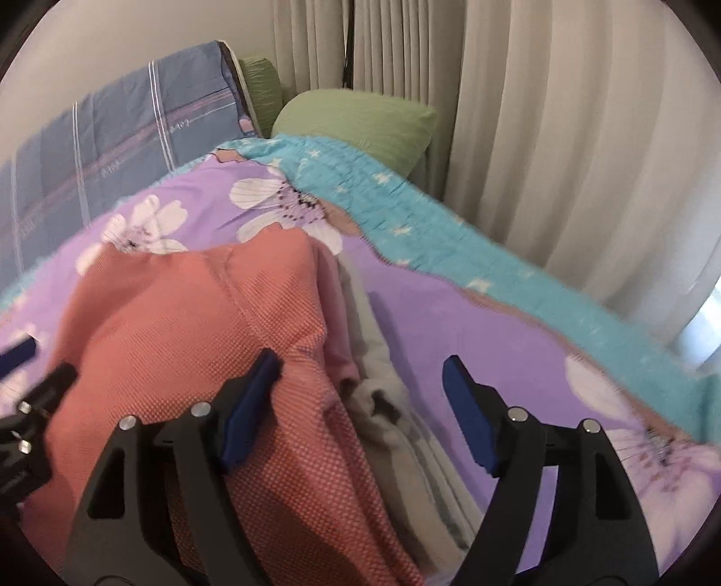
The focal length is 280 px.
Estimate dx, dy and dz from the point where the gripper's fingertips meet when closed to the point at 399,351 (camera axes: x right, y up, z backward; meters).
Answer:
(0.023, -0.006, -0.044)

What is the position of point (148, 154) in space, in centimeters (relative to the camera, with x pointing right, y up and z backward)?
(-61.8, 38.2, -55.6)

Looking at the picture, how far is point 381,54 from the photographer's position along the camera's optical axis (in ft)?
1.795

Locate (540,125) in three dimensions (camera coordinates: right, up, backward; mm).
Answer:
(386, 344, -424)

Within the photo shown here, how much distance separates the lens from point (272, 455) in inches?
2.94

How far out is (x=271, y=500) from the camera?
0.065 m

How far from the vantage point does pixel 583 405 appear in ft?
0.424

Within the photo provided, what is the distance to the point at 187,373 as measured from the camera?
89 millimetres

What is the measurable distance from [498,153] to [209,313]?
2.173 feet

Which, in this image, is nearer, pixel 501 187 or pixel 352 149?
pixel 352 149

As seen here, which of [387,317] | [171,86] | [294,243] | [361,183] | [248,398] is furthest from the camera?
[171,86]

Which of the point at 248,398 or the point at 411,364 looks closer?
the point at 248,398

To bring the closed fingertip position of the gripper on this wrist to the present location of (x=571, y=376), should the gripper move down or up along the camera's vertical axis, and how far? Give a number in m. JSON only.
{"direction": "down", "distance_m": 0.028}

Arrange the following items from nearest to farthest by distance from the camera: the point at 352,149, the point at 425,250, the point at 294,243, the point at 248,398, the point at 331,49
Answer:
the point at 248,398
the point at 294,243
the point at 425,250
the point at 352,149
the point at 331,49

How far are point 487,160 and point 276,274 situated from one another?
0.637 m

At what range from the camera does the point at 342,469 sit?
0.068m

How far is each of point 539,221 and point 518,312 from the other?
1.561 ft

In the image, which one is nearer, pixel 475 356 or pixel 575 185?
pixel 475 356

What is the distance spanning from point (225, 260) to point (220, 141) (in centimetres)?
71.9

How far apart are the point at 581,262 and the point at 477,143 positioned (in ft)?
1.209

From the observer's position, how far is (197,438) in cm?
5.5

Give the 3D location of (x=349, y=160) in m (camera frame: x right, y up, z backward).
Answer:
(-0.019, 0.212, -0.434)

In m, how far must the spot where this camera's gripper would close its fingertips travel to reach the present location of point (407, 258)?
0.153

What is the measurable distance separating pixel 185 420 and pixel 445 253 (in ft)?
0.831

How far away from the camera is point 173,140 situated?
587mm

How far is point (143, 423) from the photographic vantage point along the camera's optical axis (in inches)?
2.54

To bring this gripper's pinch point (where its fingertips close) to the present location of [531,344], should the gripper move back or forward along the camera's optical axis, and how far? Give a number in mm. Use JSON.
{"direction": "forward", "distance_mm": 41}
